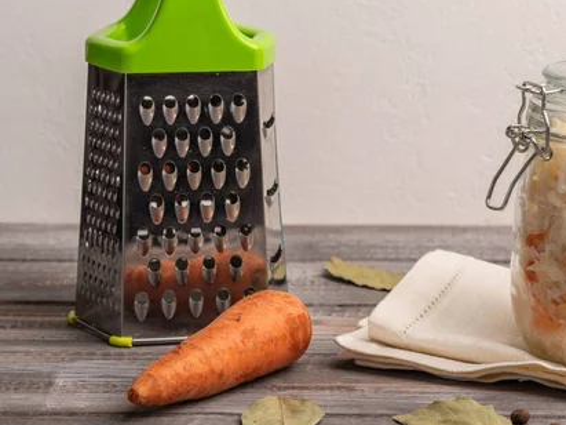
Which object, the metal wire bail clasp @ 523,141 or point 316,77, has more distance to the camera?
Point 316,77 is deeper.
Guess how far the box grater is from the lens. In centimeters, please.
Somewhere near 100.0 centimetres.
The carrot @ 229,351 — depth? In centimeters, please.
92.6 centimetres from the camera.
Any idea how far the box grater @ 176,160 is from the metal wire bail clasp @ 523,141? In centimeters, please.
About 20.4 centimetres apart.
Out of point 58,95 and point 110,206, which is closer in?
Point 110,206, by the look of it.
